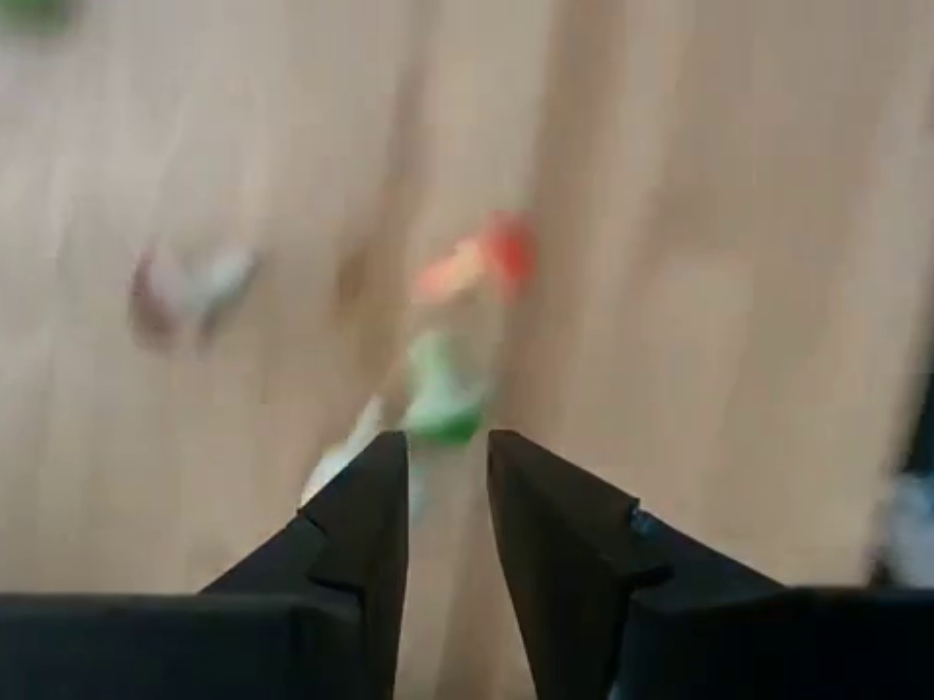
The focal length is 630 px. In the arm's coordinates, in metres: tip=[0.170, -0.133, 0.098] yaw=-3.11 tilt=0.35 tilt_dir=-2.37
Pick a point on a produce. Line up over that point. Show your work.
Produce: pixel (442, 382)
Where the gripper would land: (335, 380)
Gap right in the image ≈ 0.032 m
Gap up in the image ≈ 0.000 m
Image right, in the arm's axes = (cos(yaw), sin(yaw)) = (cos(-3.11), sin(-3.11)) = (-1.000, -0.032)
Image up, in the arm's axes = (-sin(yaw), cos(yaw)) = (0.032, -1.000)
Move = gap right * image right + gap up * image up = 0.032 * (-1.000, -0.032) + 0.000 * (0.032, -1.000) = (-0.032, -0.001) m
Target = tip + move = (0.170, -0.133) + (-0.032, -0.001) = (0.138, -0.134) m
Distance to move = sqrt((-0.032)^2 + (-0.001)^2) = 0.032 m
Lined up before moving (within 0.02 m)? 0.032 >= 0.02, so no
